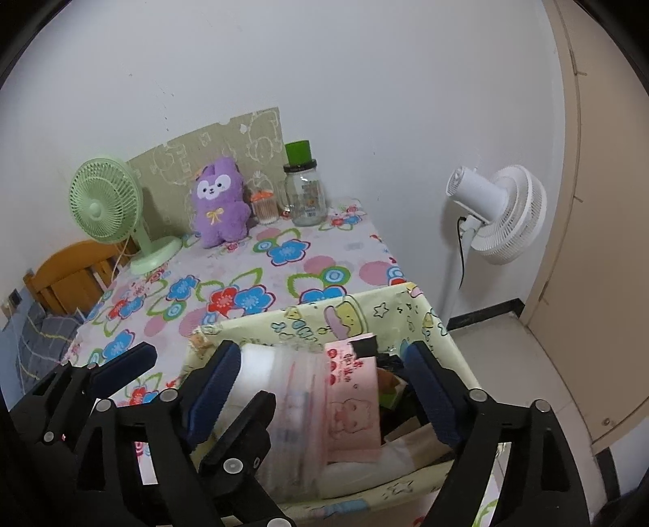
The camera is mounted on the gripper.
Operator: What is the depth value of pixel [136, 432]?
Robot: about 53 millimeters
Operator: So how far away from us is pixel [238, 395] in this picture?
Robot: about 151 millimeters
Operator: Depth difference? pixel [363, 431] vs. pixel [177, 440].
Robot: about 82 millimeters
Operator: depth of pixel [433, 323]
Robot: about 165 millimeters
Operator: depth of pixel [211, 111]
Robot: about 480 millimeters
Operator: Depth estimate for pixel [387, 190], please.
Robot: about 656 millimeters
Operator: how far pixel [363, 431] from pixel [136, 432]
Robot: about 127 millimeters
